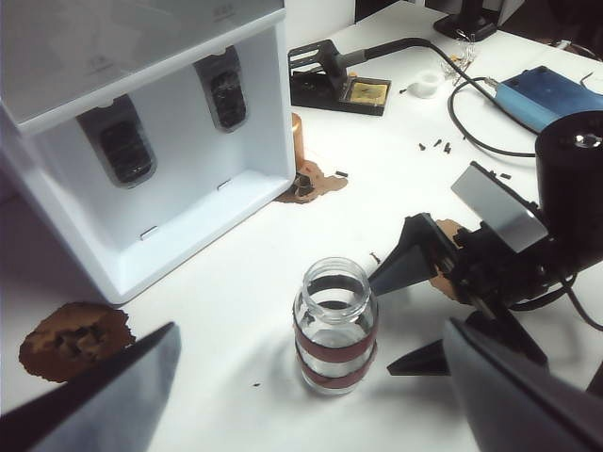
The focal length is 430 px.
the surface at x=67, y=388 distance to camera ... 2.7 in
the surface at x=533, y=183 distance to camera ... 20.6 in
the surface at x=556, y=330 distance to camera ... 15.7 in
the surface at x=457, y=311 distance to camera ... 16.4 in
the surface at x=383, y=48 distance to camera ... 23.6 in
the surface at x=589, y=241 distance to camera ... 10.9 in
